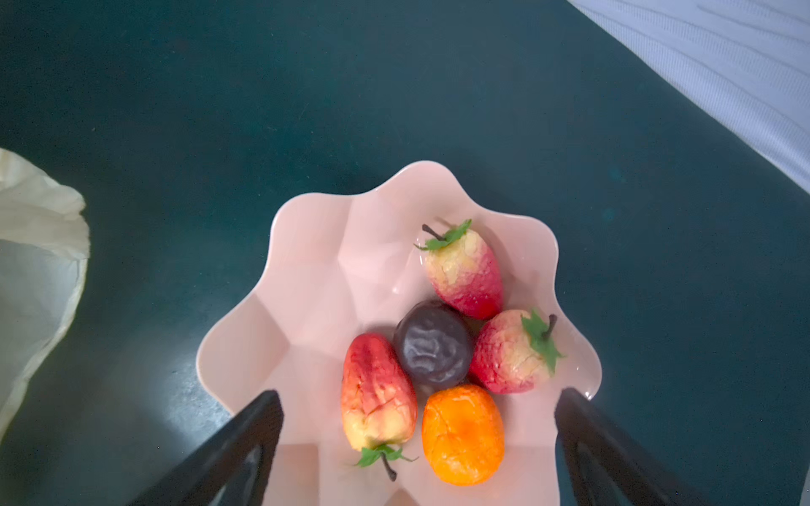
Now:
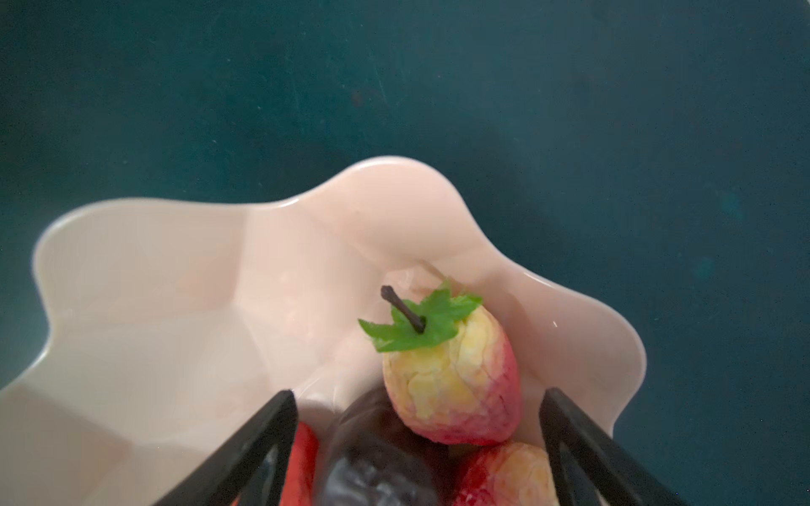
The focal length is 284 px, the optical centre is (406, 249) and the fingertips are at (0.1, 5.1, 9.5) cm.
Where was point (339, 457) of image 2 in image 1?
[407, 326]
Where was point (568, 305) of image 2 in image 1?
[517, 223]
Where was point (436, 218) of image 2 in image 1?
[443, 191]
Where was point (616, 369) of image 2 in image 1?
[543, 250]
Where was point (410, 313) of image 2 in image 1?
[437, 235]
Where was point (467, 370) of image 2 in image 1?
[470, 251]
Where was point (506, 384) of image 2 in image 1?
[489, 258]
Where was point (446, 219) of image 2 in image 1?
[448, 190]
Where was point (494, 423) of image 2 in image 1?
[487, 280]
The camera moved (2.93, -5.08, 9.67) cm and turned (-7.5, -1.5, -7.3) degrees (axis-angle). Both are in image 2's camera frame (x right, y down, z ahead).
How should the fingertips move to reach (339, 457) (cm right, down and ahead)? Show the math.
Match in image 1: (407, 326)
Lens distortion: small
Without the rotation = (407, 326) rotated by (7.5, 1.5, 7.3) degrees = (407, 287)
Parallax in y = 287 - 457 = -170 px
Pixels from centre = 287 - 249 = 38 px
Depth = (focal length * move down - pixels from centre * move ahead) / parallax = (284 * (-5.08) - 38 * 9.67) / (-170) = (-1442.72 - 367.46) / (-170) = -1810.18 / (-170) = 10.6 cm
Right of the camera: about -2.5 cm
Down from the camera: about 7.2 cm
Offset = (right, down, depth) - fingertips = (-2.5, 7.2, 10.6) - (0.1, 5.1, 9.5) = (-2.6, 2.1, 1.1) cm
Between the fingers? no
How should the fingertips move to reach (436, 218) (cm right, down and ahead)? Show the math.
Match in image 1: (443, 191)
Lens distortion: small, but non-square pixels can throw off triangulation
Depth by eye: about 11.0 cm
Right of the camera = (x - centre x) * depth / focal length = (436 - 406) * 11.0 / 284 = 1.2 cm
Down from the camera = (y - centre y) * depth / focal length = (218 - 249) * 11.0 / 284 = -1.2 cm
Offset = (right, down, depth) - fingertips = (1.2, -1.2, 11.0) - (0.1, 5.1, 9.5) = (1.1, -6.3, 1.5) cm
Between the fingers? no
